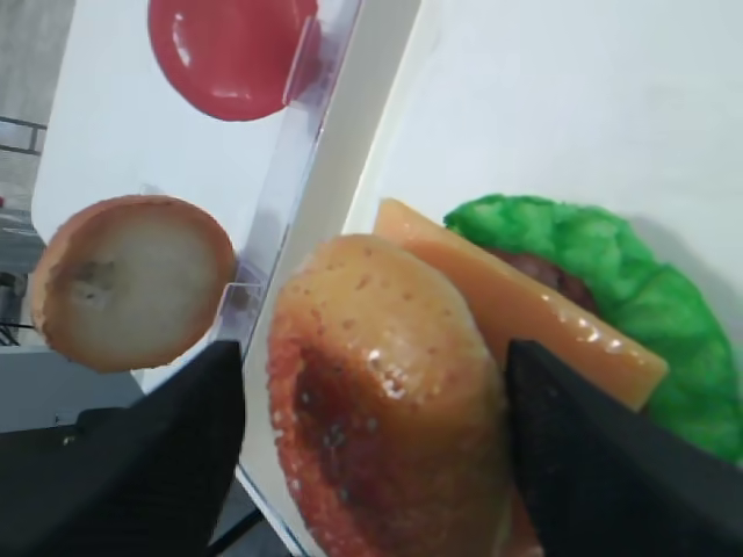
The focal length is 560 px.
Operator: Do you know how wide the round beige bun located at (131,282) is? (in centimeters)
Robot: around 9.1 cm
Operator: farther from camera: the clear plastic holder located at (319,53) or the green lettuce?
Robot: the clear plastic holder
